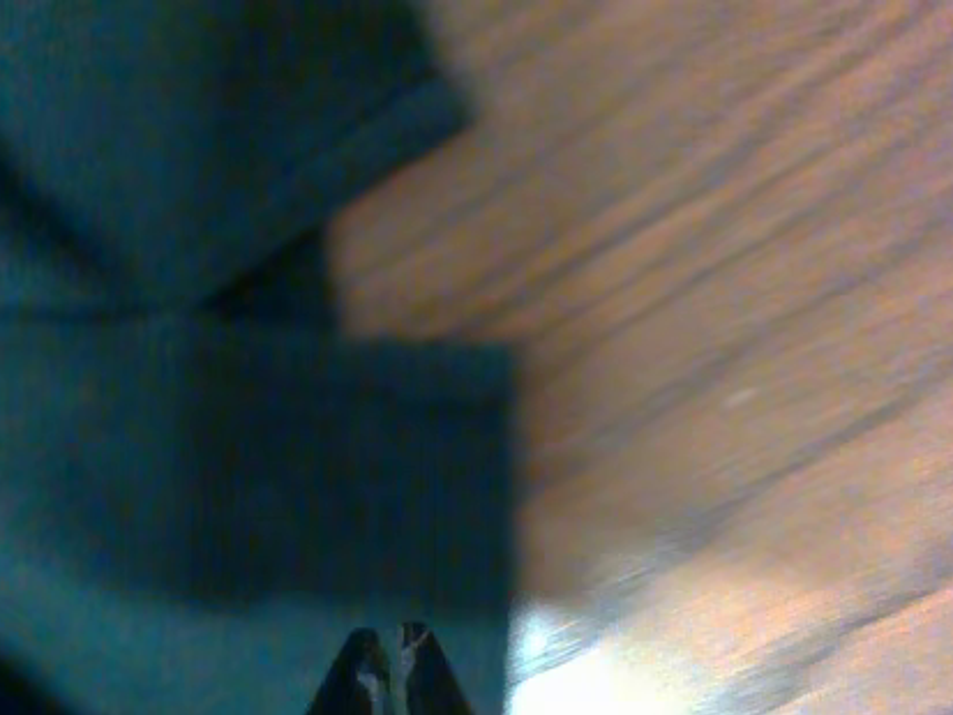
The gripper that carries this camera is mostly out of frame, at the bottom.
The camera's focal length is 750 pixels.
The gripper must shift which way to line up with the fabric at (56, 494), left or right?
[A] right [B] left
B
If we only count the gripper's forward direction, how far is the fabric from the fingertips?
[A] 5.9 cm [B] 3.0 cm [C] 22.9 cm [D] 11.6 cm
B
